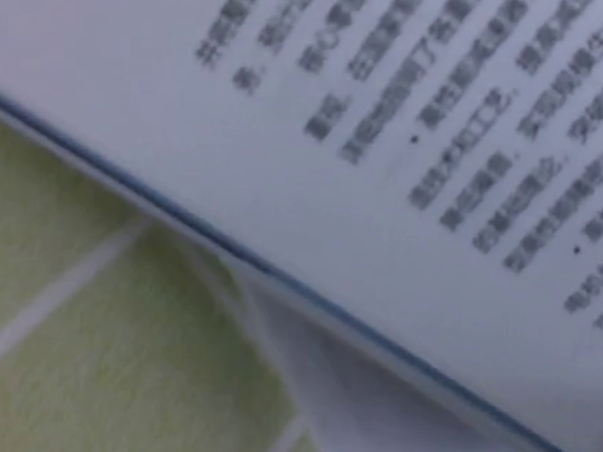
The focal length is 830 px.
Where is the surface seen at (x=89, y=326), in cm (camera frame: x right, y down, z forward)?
(-3.7, 1.8, 14.6)

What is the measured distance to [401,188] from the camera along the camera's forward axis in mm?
103

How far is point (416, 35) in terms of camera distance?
98 mm

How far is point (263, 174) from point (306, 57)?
0.01 metres

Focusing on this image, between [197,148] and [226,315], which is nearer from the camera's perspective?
[197,148]

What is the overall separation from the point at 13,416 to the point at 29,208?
0.04 metres

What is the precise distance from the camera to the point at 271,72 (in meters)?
0.10

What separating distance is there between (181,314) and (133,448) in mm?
25

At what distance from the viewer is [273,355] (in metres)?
0.16

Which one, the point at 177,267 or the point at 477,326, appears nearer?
the point at 477,326

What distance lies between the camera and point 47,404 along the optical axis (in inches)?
5.57

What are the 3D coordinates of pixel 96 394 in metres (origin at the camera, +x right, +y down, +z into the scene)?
(-0.035, 0.029, 0.144)

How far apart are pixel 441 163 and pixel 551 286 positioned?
22 mm

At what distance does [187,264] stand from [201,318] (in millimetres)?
10

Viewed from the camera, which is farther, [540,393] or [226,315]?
[226,315]

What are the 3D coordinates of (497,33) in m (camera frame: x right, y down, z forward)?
(0.023, -0.022, 0.098)

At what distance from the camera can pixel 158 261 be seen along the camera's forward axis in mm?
152

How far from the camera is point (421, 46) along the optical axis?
9.9cm

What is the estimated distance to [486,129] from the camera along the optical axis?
0.10m

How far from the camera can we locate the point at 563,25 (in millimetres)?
97

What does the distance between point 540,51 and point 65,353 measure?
92 mm
